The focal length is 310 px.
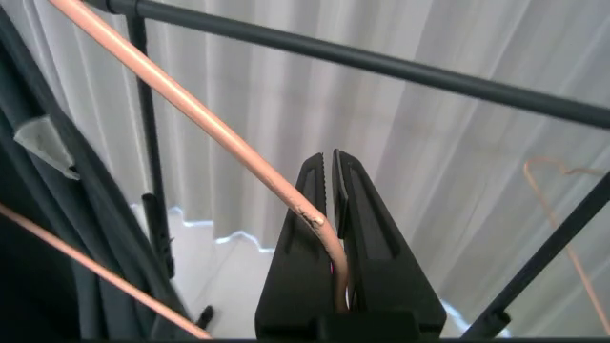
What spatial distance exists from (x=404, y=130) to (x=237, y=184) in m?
0.75

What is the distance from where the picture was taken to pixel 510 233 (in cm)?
106.5

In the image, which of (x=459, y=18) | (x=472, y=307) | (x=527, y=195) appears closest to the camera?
(x=459, y=18)

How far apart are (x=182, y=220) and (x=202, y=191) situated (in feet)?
0.77

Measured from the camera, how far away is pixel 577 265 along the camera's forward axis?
1016 millimetres

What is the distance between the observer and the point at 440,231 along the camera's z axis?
1147mm

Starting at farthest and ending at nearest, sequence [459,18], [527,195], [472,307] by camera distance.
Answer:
1. [472,307]
2. [527,195]
3. [459,18]

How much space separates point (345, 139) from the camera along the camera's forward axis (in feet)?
3.56

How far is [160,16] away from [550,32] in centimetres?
89.4

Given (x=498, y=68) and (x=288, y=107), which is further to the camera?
(x=288, y=107)

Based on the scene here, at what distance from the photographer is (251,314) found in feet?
4.02

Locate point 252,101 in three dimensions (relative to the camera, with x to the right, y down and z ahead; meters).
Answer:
(-0.182, -0.260, 1.118)

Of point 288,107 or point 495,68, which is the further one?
point 288,107

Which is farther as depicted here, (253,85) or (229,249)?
(229,249)

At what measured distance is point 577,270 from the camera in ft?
3.37

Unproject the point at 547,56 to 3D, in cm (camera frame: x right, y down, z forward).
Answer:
(63.5, -30.2, 78.3)

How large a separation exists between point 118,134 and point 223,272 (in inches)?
30.32

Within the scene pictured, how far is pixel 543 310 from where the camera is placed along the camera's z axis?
1189 mm

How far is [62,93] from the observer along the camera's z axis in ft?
4.32

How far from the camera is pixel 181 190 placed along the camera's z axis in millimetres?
1467

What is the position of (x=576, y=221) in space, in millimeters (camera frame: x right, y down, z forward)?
(376, 66, 415)

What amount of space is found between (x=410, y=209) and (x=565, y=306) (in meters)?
0.70

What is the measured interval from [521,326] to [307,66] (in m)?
1.36
